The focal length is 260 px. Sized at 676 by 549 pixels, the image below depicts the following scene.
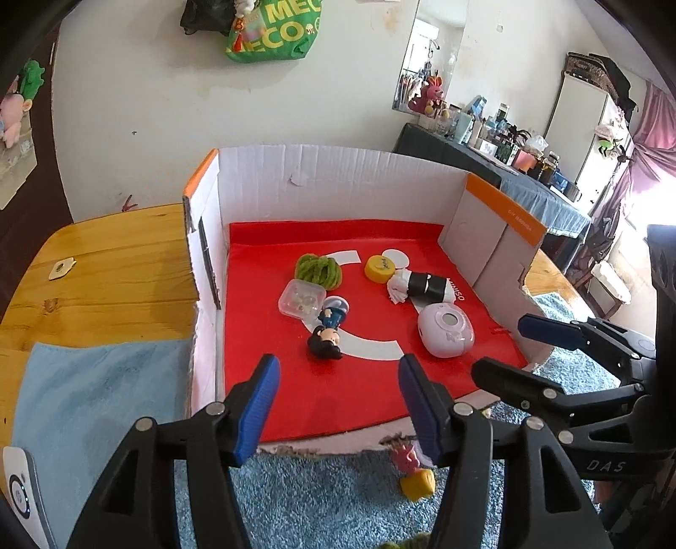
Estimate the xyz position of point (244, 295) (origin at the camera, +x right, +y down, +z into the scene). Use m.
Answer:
(-0.081, 0.002, 0.212)

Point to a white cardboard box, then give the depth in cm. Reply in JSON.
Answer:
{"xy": [330, 182], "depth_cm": 23.9}

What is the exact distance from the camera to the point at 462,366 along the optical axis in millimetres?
190

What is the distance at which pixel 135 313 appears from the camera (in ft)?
0.606

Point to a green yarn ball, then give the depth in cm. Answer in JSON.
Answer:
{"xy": [319, 270], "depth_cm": 21.2}

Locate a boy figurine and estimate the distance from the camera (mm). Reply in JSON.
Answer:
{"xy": [328, 334], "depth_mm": 174}

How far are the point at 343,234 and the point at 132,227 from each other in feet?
0.966

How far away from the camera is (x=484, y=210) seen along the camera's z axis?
0.242m

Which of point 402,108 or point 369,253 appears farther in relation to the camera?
point 402,108

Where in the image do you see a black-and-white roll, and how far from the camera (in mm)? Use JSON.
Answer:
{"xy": [418, 285], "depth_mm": 228}

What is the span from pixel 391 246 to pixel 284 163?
0.153 m

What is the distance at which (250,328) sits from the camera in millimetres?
191

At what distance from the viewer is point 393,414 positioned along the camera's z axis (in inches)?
6.15

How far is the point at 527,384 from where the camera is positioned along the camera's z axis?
0.093 meters

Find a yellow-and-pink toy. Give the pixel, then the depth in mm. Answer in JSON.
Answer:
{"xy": [416, 477], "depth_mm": 120}

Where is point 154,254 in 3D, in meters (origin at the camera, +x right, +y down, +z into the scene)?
(-0.210, -0.044, 0.239)

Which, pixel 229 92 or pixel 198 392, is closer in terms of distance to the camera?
pixel 198 392

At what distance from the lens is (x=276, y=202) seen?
0.237 metres

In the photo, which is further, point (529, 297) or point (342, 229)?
point (342, 229)

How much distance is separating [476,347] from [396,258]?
0.429 feet

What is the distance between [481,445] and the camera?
0.056 m

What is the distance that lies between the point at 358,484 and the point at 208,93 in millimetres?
1251

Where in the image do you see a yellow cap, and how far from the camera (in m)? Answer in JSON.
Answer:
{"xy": [380, 267], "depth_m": 0.250}
